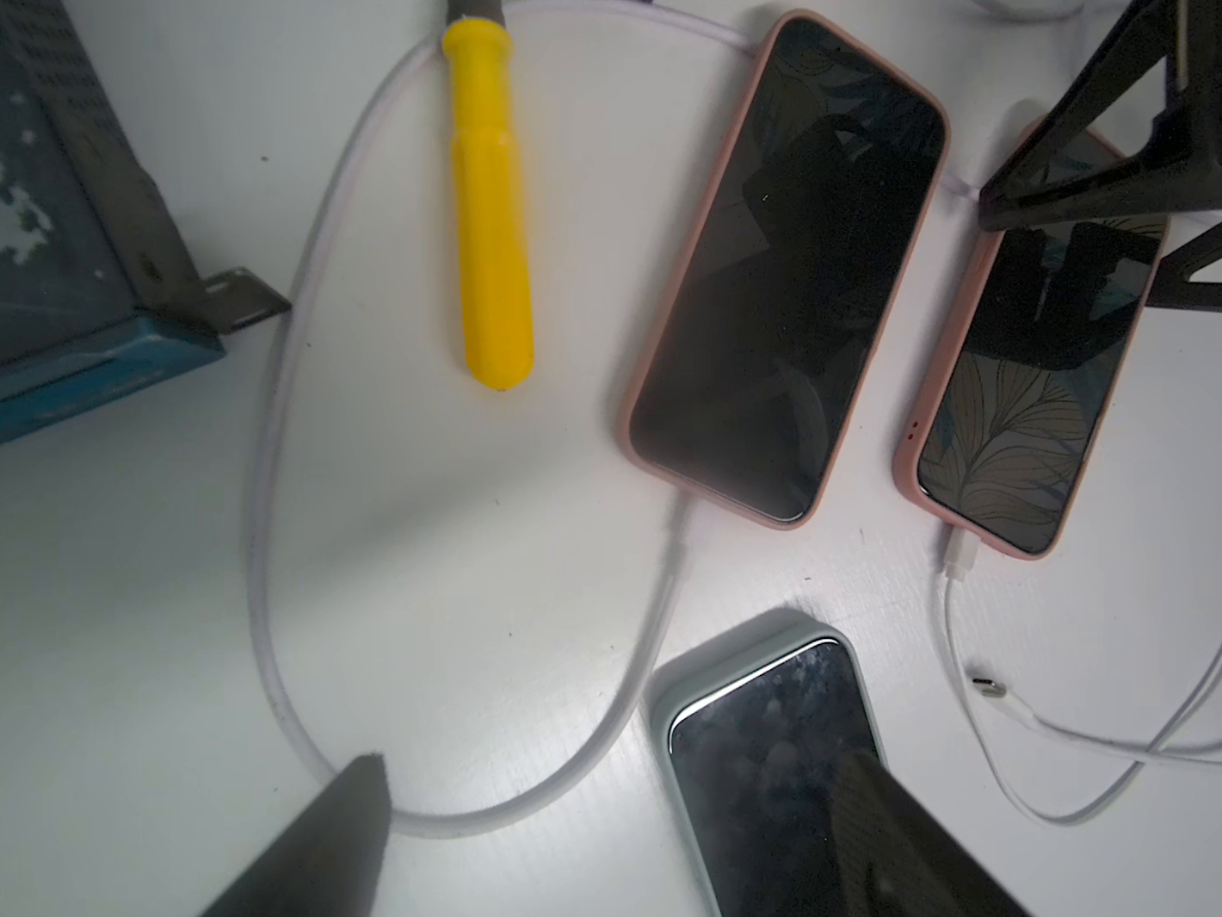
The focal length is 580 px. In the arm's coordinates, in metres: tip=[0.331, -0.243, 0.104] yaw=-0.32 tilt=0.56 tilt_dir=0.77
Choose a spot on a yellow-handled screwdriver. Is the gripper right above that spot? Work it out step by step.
Yellow-handled screwdriver: at (490, 202)
Spot straight below the gripper: (530, 628)
Offset right in the image ≈ -0.013 m
Offset up in the image ≈ 0.115 m
Image right, in the arm's axes = (cos(yaw), sin(yaw)) = (cos(-0.32), sin(-0.32)) = (0.949, -0.315)
Image up, in the arm's axes = (-sin(yaw), cos(yaw)) = (0.315, 0.949)
Move = offset right × image right + offset up × image up = -0.013 × (0.949, -0.315) + 0.115 × (0.315, 0.949) = (0.024, 0.113) m
Goal = tip + move = (0.331, -0.243) + (0.024, 0.113) = (0.355, -0.130) m
Length of the move = √(0.024² + 0.113²) = 0.116 m
Lined up (within 0.02 m)? 0.116 ≥ 0.02, so no
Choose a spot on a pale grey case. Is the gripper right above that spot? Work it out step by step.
Pale grey case: at (768, 794)
Spot straight below the gripper: (530, 628)
Offset right in the image ≈ 0.076 m
Offset up in the image ≈ -0.055 m
Image right, in the arm's axes = (cos(yaw), sin(yaw)) = (cos(-0.32), sin(-0.32)) = (0.949, -0.315)
Image up, in the arm's axes = (-sin(yaw), cos(yaw)) = (0.315, 0.949)
Move = offset right × image right + offset up × image up = 0.076 × (0.949, -0.315) + (-0.055) × (0.315, 0.949) = (0.055, -0.076) m
Goal = tip + move = (0.331, -0.243) + (0.055, -0.076) = (0.386, -0.319) m
Length of the move = √(0.055² + (-0.076)²) = 0.094 m
Lined up (within 0.02 m)? 0.094 ≥ 0.02, so no
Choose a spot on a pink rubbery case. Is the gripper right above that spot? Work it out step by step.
Pink rubbery case: at (785, 266)
Spot straight below the gripper: (530, 628)
Offset right in the image ≈ 0.081 m
Offset up in the image ≈ 0.106 m
Image right, in the arm's axes = (cos(yaw), sin(yaw)) = (cos(-0.32), sin(-0.32)) = (0.949, -0.315)
Image up, in the arm's axes = (-sin(yaw), cos(yaw)) = (0.315, 0.949)
Move = offset right × image right + offset up × image up = 0.081 × (0.949, -0.315) + 0.106 × (0.315, 0.949) = (0.110, 0.075) m
Goal = tip + move = (0.331, -0.243) + (0.110, 0.075) = (0.441, -0.168) m
Length of the move = √(0.110² + 0.075²) = 0.133 m
Lined up (within 0.02 m)? 0.133 ≥ 0.02, so no
